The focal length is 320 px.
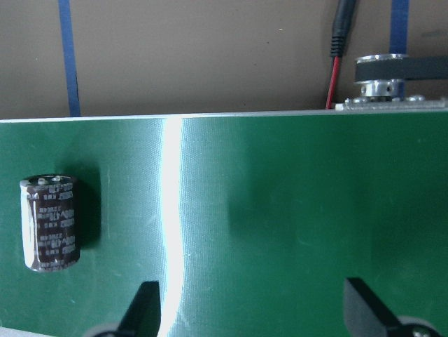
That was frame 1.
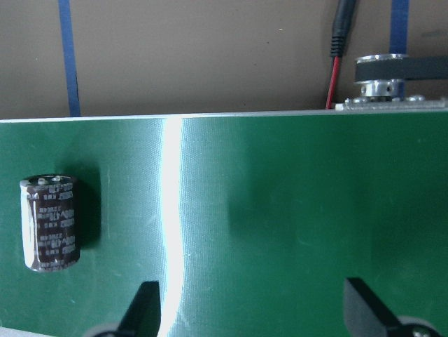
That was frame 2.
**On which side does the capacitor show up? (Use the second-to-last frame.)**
left

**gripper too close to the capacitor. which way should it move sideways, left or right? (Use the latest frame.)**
right

